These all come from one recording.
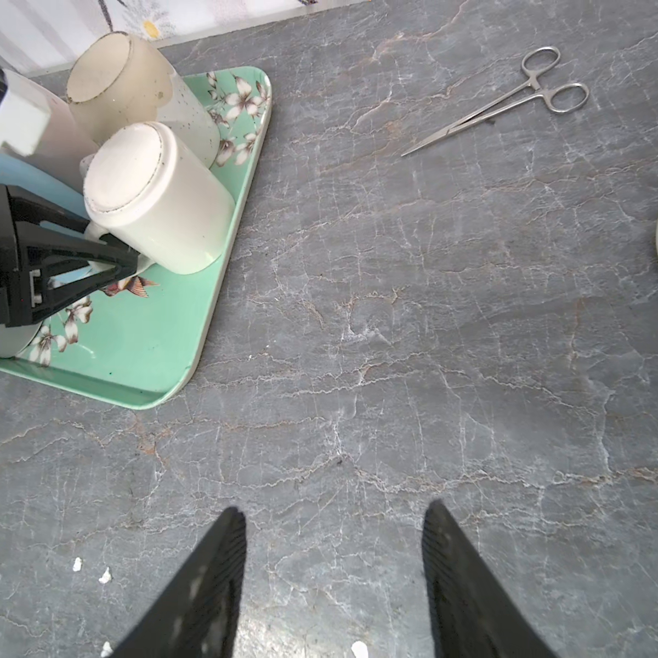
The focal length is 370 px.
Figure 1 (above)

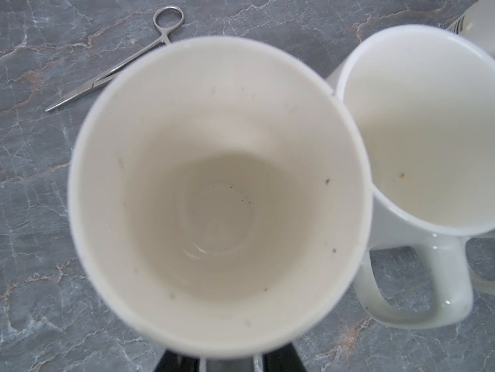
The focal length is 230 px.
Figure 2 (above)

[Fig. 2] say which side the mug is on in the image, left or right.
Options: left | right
right
